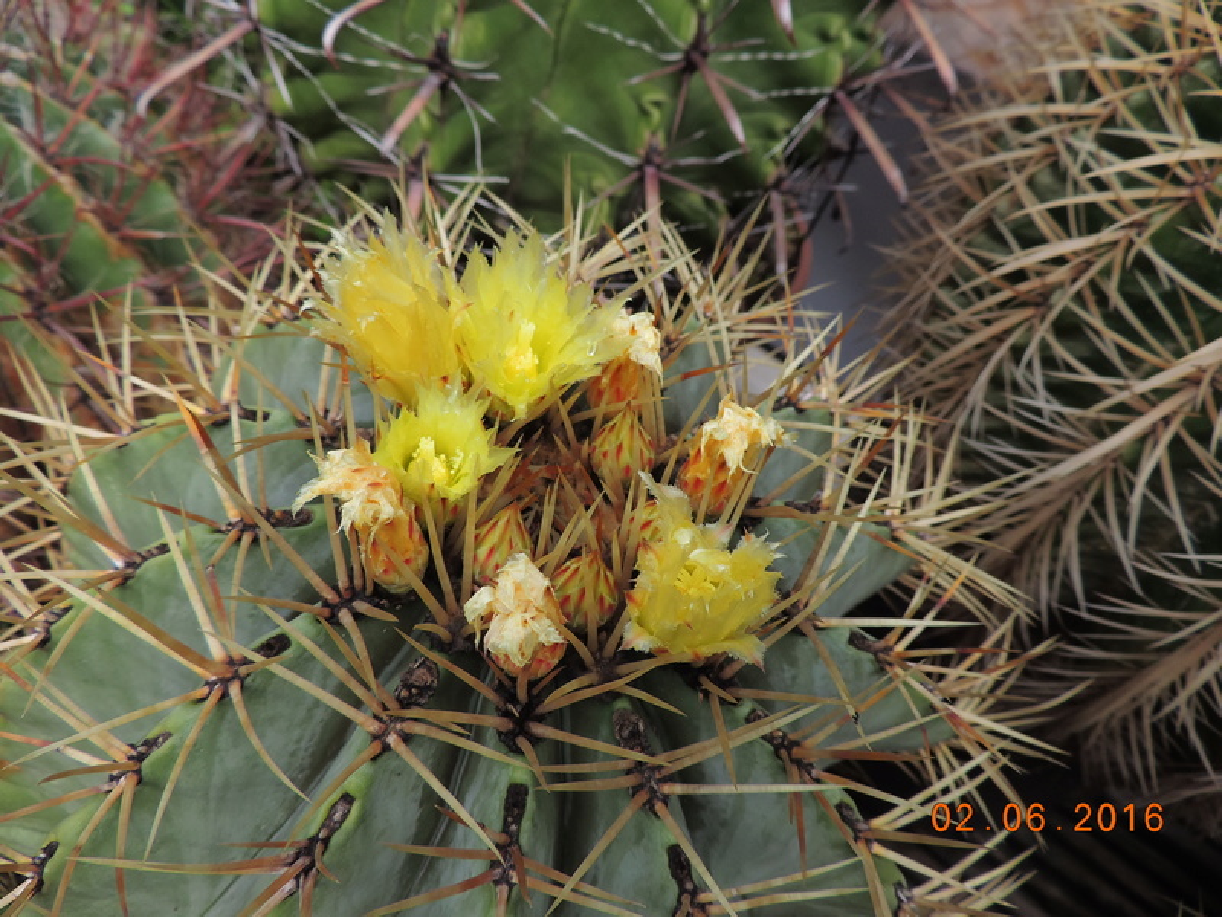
[request] Which one is farther, camera-wise: the yellow cactus flower at 529,327 or the surface at 704,58?
[reply] The surface at 704,58
[request] Compute the depth of the orange-tinged bud at 371,514 in camera coordinates. (in inches)
[reply] 13.2 inches
[request] The yellow cactus flower at 529,327 to the orange-tinged bud at 371,514, how far, in inches?
[reply] 2.3 inches
